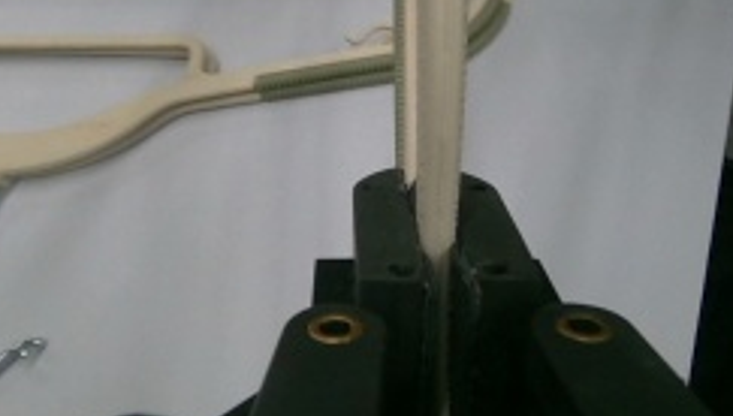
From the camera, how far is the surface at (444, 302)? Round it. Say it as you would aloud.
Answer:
Nine centimetres
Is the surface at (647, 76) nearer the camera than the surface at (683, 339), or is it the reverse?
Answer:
The surface at (683, 339)
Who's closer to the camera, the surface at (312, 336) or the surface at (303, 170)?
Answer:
The surface at (312, 336)
